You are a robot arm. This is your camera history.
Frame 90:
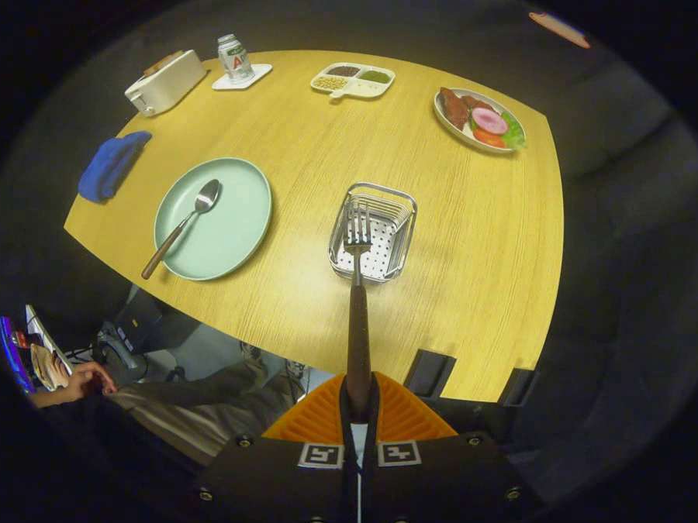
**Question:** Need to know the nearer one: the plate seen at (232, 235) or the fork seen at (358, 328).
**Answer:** the fork

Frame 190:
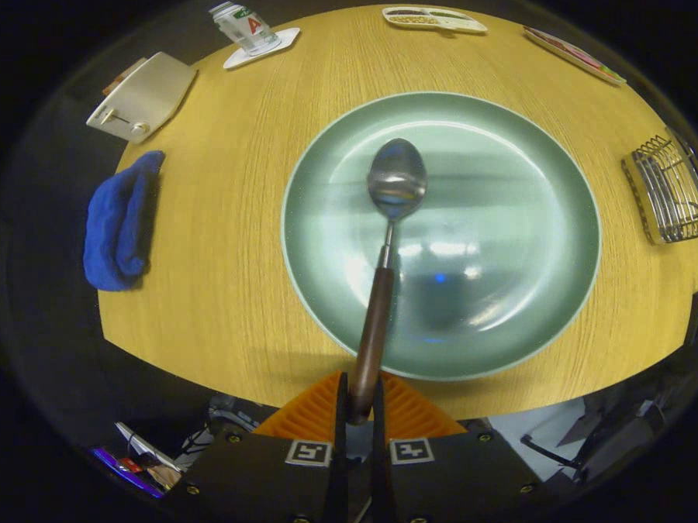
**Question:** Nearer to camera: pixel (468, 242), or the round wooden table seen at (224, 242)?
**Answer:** pixel (468, 242)

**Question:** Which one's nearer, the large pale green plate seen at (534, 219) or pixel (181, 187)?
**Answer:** the large pale green plate seen at (534, 219)

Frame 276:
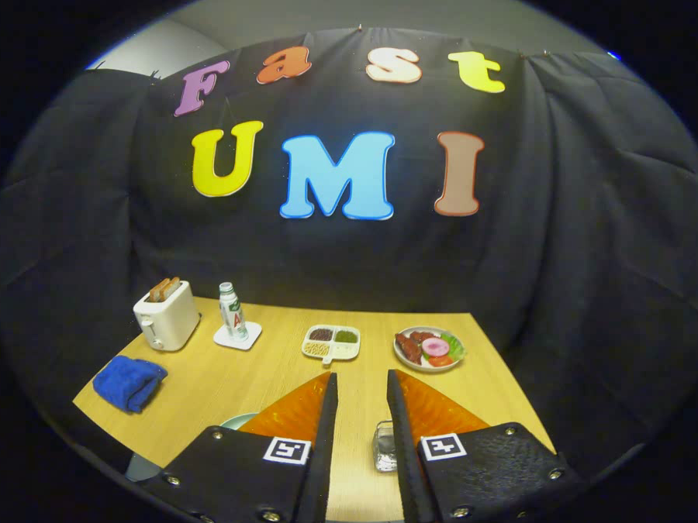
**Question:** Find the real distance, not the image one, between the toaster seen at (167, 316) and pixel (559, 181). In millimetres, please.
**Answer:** 1238 mm

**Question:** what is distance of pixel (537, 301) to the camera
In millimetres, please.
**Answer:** 674 mm

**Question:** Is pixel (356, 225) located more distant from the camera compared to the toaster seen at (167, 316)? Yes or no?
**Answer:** yes

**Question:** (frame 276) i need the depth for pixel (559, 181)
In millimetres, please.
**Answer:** 561 mm

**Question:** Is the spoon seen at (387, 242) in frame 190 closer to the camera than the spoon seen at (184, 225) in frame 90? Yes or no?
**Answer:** yes

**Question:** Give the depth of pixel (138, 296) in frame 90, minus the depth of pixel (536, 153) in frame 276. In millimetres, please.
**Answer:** 110 mm

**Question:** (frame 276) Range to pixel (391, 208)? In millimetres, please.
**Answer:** 737 mm

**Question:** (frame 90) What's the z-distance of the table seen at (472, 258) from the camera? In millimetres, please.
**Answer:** 326 mm

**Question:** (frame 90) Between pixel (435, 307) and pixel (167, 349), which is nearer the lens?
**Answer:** pixel (435, 307)

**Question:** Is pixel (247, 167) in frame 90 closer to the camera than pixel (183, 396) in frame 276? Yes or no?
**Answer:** yes

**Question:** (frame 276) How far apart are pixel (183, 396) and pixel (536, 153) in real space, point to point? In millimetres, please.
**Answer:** 1269 mm

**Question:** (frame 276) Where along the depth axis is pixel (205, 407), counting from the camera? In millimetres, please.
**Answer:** 389 mm

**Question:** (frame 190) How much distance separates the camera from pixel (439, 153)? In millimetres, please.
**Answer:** 159 mm

